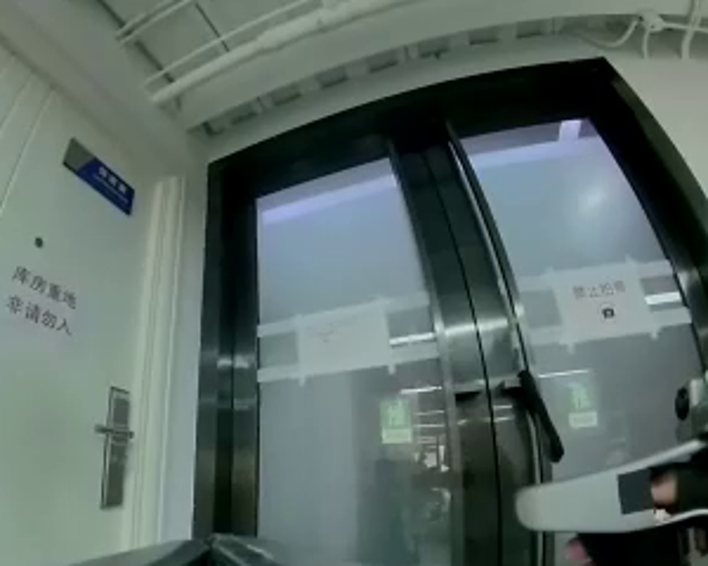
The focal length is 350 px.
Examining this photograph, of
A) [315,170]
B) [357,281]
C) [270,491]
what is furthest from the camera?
[315,170]

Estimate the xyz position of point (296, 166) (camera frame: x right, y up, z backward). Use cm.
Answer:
(-23.9, 54.0, -166.7)

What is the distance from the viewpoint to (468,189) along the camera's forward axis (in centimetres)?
139.5

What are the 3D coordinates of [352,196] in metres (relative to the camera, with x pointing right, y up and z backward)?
(0.003, 0.347, -1.526)

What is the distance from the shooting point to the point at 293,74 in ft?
4.808

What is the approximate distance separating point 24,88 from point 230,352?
1.110m

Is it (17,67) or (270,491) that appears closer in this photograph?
(17,67)

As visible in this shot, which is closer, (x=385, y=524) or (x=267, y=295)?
(x=385, y=524)

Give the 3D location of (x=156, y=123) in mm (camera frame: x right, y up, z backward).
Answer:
(-713, 676, -1258)

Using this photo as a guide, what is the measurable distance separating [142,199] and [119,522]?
105.2 cm

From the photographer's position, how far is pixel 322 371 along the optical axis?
1.208m

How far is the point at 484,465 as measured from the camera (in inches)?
38.21

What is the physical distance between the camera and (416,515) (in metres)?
0.941

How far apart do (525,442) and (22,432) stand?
4.191ft

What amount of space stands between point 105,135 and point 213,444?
3.631ft

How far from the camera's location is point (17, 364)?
494mm

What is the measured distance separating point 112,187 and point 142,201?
146 millimetres

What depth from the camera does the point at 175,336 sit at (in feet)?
3.393

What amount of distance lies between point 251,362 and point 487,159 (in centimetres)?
120.5

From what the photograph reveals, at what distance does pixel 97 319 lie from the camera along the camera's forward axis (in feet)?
2.505

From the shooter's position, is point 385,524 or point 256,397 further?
point 256,397

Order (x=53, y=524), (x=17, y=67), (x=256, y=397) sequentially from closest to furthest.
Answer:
(x=53, y=524)
(x=17, y=67)
(x=256, y=397)

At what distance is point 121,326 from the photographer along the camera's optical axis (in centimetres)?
85.0
